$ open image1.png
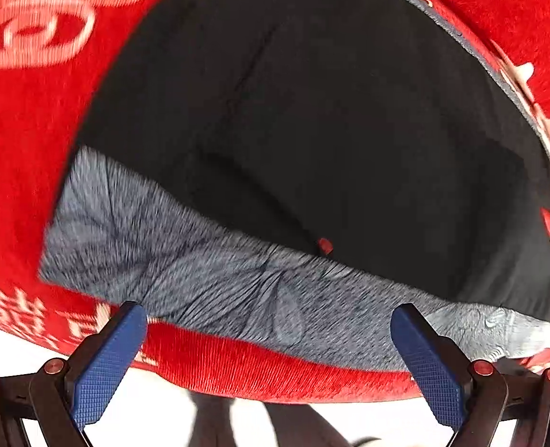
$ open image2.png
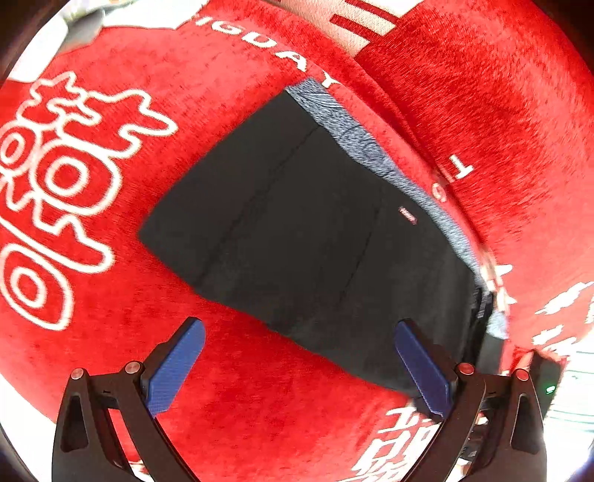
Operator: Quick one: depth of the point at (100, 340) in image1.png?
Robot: 3.0 inches.
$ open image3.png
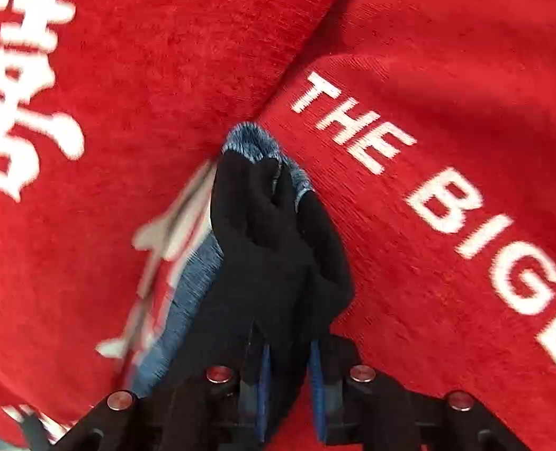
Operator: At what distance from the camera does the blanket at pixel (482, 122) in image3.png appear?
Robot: 5.6 inches.
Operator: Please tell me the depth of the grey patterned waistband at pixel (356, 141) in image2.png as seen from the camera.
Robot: 8.2 inches.
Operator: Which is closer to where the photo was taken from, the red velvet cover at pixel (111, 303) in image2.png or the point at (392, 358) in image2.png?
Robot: The red velvet cover at pixel (111, 303) in image2.png.
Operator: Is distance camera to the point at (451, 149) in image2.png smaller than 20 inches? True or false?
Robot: True.
